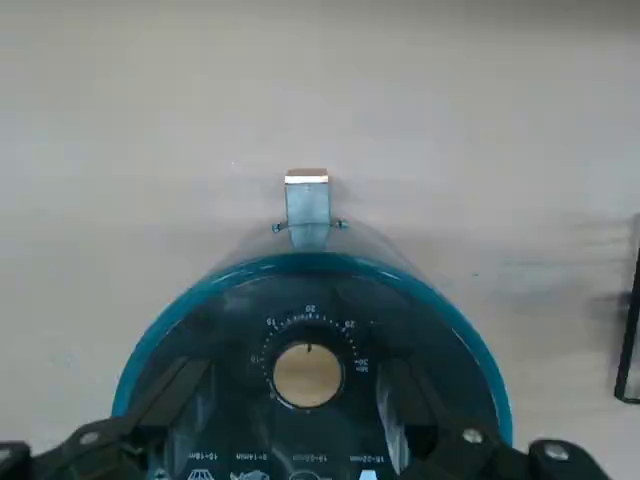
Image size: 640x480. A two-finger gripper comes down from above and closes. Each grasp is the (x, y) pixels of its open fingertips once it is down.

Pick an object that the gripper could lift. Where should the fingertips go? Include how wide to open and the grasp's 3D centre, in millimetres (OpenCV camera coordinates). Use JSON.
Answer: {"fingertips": [[246, 354], [366, 365]], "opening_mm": 58, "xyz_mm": [-8, 56, 188]}

